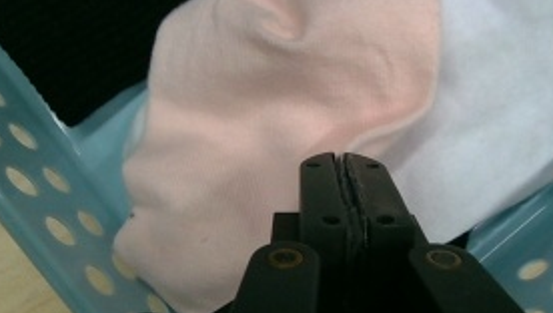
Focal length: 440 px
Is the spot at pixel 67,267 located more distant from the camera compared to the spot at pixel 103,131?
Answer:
no
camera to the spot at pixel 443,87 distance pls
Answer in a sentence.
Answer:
The spot at pixel 443,87 sits about 125 mm away.
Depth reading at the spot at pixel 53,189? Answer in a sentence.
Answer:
I'd say 119 mm.
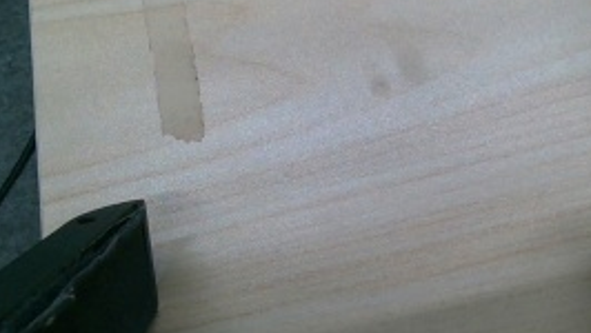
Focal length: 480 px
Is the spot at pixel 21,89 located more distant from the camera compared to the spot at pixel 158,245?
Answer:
yes
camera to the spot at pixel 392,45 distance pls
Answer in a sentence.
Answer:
The spot at pixel 392,45 sits about 111 mm away.
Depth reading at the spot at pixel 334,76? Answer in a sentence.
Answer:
I'd say 110 mm.
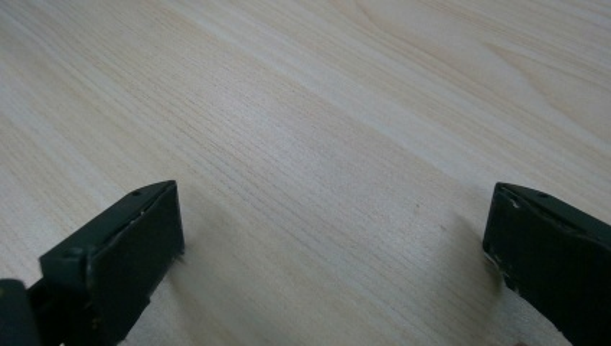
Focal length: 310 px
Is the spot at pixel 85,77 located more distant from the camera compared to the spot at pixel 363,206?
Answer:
yes
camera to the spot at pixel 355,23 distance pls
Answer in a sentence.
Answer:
The spot at pixel 355,23 sits about 171 mm away.
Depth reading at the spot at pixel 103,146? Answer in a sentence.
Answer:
I'd say 141 mm.
